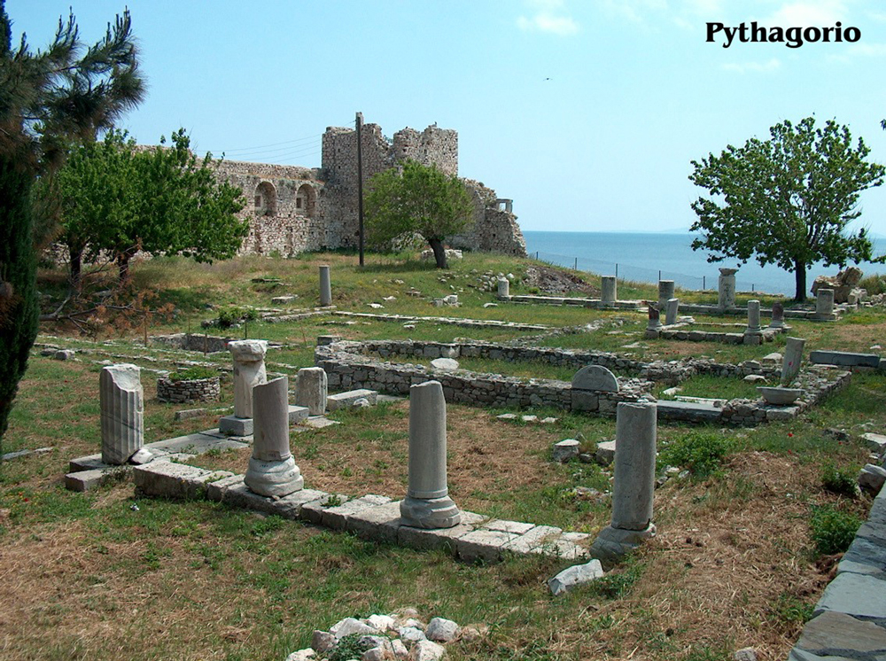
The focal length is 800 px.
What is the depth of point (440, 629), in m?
5.33
